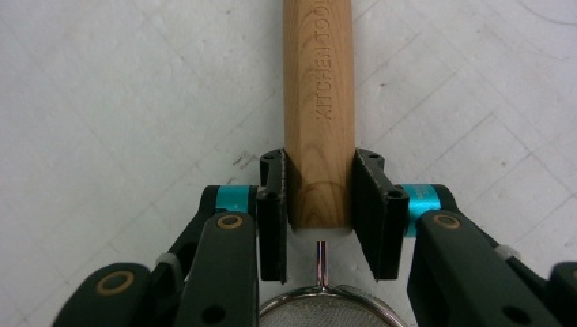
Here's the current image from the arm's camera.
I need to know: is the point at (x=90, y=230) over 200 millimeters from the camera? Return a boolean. False
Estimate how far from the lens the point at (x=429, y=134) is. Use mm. 107
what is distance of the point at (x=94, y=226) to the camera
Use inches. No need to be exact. 5
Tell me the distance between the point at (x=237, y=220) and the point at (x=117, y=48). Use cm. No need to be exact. 10
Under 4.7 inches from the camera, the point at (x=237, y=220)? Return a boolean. True
